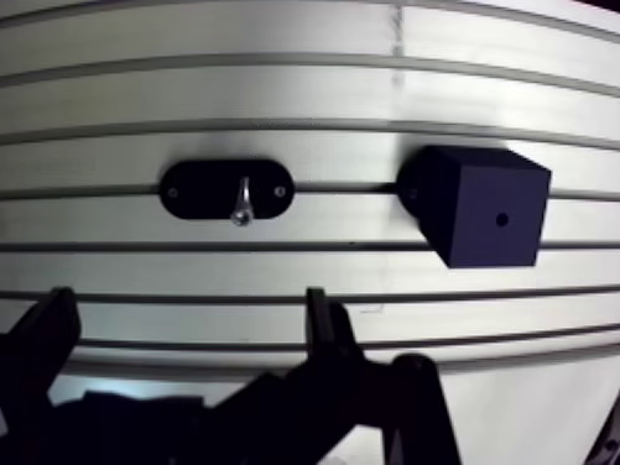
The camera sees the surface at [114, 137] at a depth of thirty-four centimetres.
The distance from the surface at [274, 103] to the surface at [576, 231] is thirty centimetres.
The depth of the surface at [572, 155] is thirty-eight centimetres.
